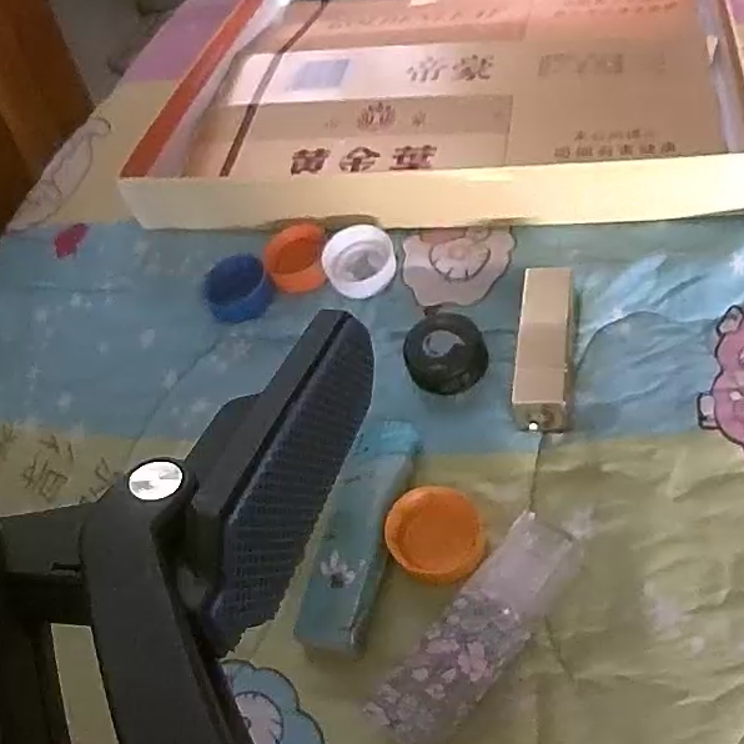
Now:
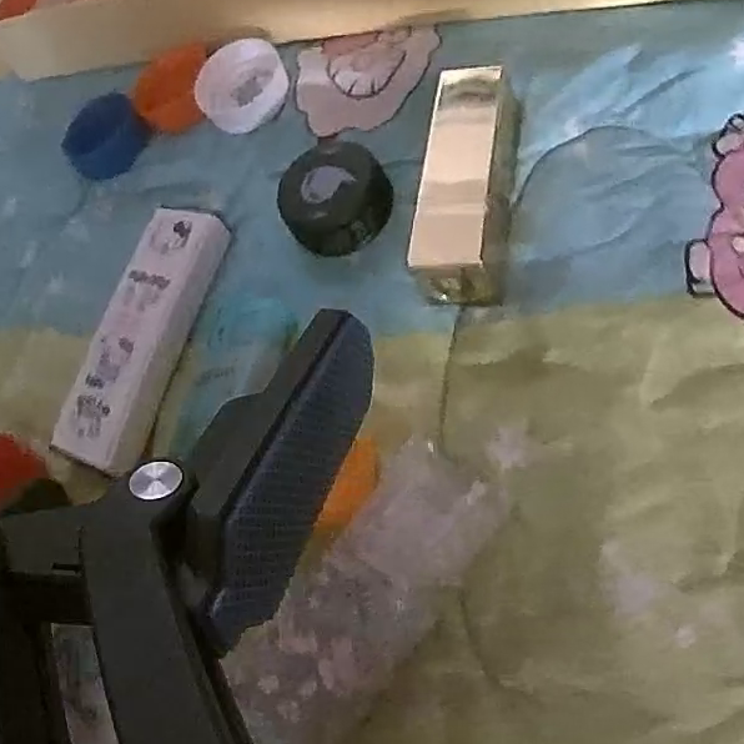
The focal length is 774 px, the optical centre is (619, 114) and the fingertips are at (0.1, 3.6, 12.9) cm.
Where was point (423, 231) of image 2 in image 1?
[520, 383]
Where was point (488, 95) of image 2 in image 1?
[560, 288]
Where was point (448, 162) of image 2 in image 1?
[534, 335]
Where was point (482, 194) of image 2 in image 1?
[561, 359]
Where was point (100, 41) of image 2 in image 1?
[226, 210]
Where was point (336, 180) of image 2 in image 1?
[450, 342]
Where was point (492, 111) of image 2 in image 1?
[563, 300]
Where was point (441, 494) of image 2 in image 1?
[541, 551]
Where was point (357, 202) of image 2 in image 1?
[467, 360]
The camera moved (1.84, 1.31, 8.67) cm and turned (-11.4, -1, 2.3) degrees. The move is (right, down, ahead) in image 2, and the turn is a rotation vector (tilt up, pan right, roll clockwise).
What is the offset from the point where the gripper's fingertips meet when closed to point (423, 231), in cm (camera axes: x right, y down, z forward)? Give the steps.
Same point in image 1: (520, 383)
Lens distortion: small
With the camera's turn undone = (520, 383) rotated by (11.4, 1, -2.3) degrees = (545, 222)
Shift in x = 545 - 423 = 122 px
Pixels from centre = 545 - 619 = -74 px
Depth = (focal length × move right - pixels from centre × move ahead) / shift = (774 × 1.84 - (-74) × 8.67) / 122 = (1424.16 - (-641.58)) / 122 = 2065.74 / 122 = 16.9 cm
Right of the camera = (x - centre x) × depth / focal length = (423 - 619) × 16.9 / 774 = -4.3 cm
Down from the camera = (y - centre y) × depth / focal length = (231 - 114) × 16.9 / 774 = 2.6 cm
From the fingertips = (right, down, depth) - fingertips = (-4.3, 2.6, 16.9) - (0.1, 3.6, 12.9) = (-4.4, -1.0, 4.0) cm
Would closing now pinch that exact spot? no
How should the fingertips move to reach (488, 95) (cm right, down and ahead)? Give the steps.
Same point in image 1: (560, 288)
Lens distortion: small
With the camera's turn undone = (560, 288) rotated by (11.4, 1, -2.3) degrees = (579, 133)
Shift in x = 579 - 488 = 91 px
Pixels from centre = 579 - 619 = -40 px
Depth = (focal length × move right - pixels from centre × move ahead) / shift = (774 × 1.84 - (-40) × 8.67) / 91 = (1424.16 - (-346.8)) / 91 = 1770.96 / 91 = 19.5 cm
Right of the camera = (x - centre x) × depth / focal length = (488 - 619) × 19.5 / 774 = -3.3 cm
Down from the camera = (y - centre y) × depth / focal length = (95 - 114) × 19.5 / 774 = -0.5 cm
From the fingertips = (right, down, depth) - fingertips = (-3.3, -0.5, 19.5) - (0.1, 3.6, 12.9) = (-3.4, -4.1, 6.6) cm
Would closing now pinch that exact spot? no
